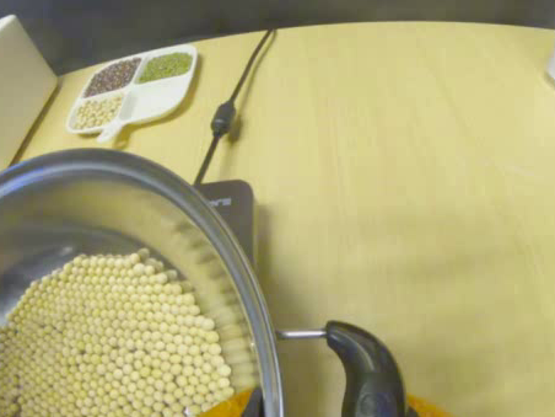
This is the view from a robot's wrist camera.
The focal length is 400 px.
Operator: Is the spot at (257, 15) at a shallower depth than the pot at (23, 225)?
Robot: No
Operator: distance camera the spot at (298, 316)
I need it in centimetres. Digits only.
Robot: 26.7
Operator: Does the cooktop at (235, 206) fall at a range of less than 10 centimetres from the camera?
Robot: No
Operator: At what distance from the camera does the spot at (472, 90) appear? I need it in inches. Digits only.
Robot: 15.1
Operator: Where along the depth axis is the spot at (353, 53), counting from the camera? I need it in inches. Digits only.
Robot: 17.5
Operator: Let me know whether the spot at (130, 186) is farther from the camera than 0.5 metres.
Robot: No
